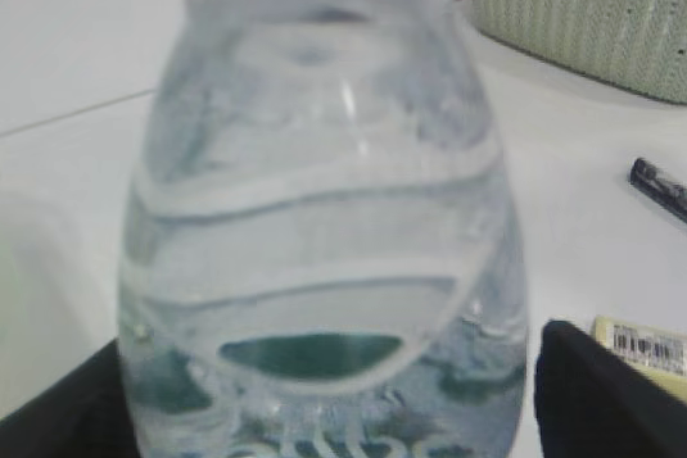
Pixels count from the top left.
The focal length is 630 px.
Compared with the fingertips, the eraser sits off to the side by 0.108 m to the right.
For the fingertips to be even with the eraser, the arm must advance 0.085 m.
